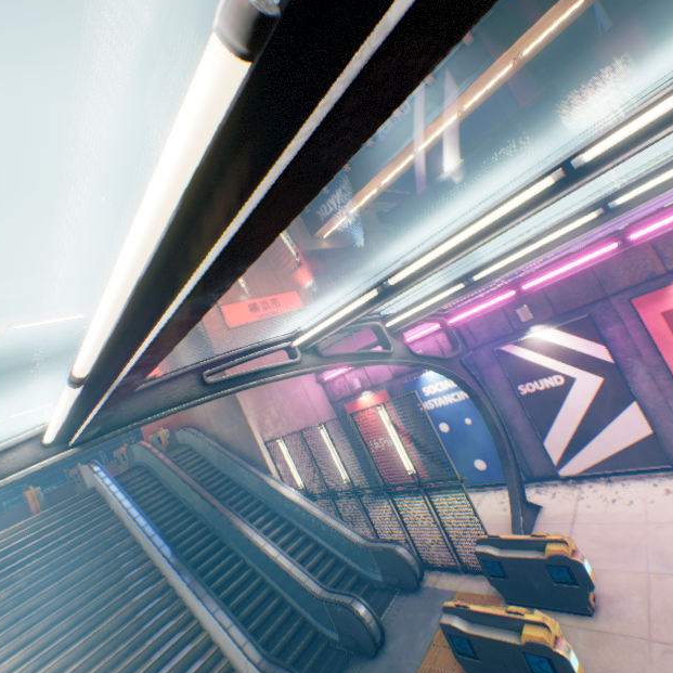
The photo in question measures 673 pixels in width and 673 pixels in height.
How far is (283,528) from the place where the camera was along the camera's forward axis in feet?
39.4

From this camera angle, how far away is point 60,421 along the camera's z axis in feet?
9.44

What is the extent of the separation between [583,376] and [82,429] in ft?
36.5

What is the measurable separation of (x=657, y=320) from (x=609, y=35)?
2519 cm

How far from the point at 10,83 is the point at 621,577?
17204mm

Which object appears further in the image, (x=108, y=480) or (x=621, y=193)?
(x=108, y=480)

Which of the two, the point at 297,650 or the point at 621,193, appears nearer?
the point at 621,193

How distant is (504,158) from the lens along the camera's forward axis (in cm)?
2739

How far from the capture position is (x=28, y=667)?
7.88 meters

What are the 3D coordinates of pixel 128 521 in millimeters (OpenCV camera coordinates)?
(-6815, 6064, 11277)

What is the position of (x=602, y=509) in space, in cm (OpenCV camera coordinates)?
(677, 443, 887)

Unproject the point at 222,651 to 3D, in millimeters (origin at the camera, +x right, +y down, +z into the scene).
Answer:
(-2752, 7610, 8315)

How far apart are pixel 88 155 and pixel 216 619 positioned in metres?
13.7

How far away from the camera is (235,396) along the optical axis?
44.6ft

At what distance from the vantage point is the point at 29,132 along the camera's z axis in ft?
31.0

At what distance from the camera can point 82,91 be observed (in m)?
9.18

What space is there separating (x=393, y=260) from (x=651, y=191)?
34.5 metres

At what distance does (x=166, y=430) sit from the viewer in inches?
724

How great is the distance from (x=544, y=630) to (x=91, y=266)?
16.0 metres

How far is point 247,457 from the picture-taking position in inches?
559

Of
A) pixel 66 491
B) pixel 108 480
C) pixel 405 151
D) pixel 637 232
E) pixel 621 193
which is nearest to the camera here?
pixel 621 193

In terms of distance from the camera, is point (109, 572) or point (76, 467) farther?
point (76, 467)

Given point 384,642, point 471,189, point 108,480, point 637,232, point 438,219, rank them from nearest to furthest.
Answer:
point 637,232 < point 384,642 < point 108,480 < point 471,189 < point 438,219
